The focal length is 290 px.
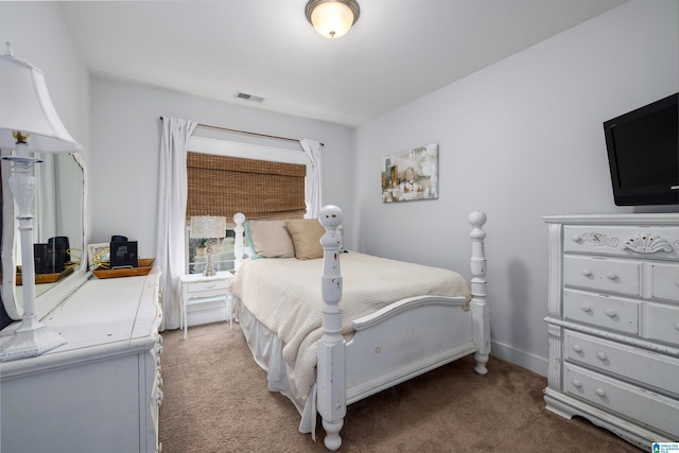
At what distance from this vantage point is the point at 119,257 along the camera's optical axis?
215cm

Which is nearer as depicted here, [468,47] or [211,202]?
[468,47]

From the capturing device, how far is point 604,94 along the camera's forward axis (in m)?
1.93

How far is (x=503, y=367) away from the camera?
2311mm

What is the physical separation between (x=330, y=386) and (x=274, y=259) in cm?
164

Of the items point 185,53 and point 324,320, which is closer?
point 324,320

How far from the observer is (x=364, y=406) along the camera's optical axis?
1802 mm

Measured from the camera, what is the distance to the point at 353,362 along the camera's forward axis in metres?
1.55

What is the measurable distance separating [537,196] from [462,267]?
2.91 feet

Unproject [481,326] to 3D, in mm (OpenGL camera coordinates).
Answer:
(1018, -717, -2107)

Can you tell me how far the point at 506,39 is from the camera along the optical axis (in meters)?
2.19

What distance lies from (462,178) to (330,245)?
188 cm

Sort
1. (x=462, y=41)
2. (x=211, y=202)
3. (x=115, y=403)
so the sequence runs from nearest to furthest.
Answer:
1. (x=115, y=403)
2. (x=462, y=41)
3. (x=211, y=202)

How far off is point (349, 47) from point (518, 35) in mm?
1232

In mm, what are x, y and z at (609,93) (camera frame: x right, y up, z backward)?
(1755, 862, -1905)

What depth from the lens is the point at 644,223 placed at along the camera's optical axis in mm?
1433

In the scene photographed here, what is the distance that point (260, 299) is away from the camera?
223 cm

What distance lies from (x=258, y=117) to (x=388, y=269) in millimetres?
2452

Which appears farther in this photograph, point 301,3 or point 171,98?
point 171,98

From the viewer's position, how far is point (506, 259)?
2.45 metres

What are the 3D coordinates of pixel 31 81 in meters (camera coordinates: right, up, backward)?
(-0.84, 0.40, -0.80)

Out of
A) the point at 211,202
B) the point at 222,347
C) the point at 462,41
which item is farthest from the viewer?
the point at 211,202

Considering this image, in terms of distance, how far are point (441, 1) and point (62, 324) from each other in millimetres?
2483
